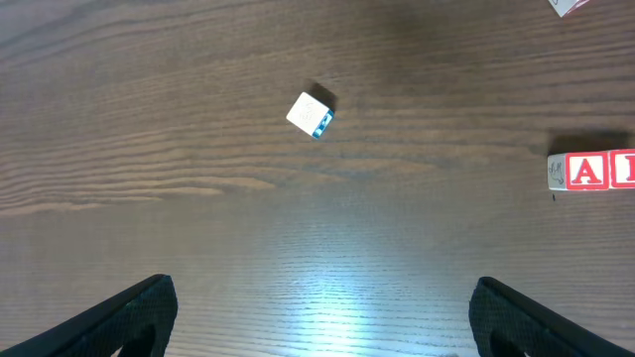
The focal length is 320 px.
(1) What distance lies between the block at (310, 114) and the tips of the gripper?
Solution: around 22.2 centimeters
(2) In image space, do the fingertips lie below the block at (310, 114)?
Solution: yes
